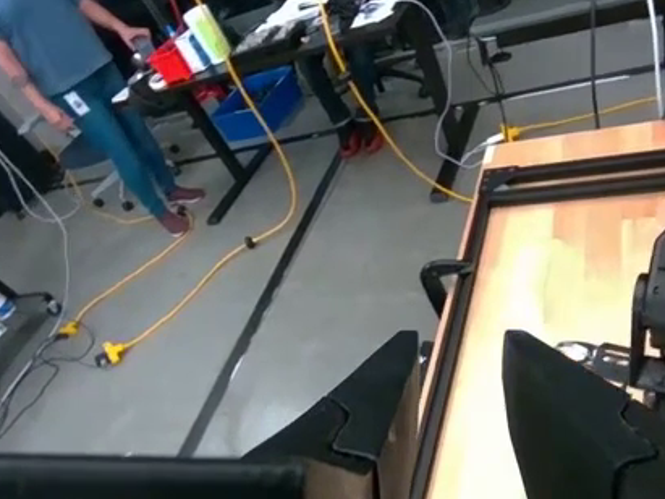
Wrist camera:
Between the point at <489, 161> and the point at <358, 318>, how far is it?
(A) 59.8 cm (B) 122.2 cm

(B)

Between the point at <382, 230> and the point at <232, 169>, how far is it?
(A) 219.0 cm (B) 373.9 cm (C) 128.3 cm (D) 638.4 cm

(C)

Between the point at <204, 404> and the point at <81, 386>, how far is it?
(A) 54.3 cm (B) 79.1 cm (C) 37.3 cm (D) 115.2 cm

(B)

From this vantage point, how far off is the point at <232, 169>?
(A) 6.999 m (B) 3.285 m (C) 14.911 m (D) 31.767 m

(B)

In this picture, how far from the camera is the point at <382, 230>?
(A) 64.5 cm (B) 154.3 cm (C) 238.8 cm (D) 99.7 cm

(C)

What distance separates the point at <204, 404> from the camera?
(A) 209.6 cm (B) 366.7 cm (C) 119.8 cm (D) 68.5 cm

(A)

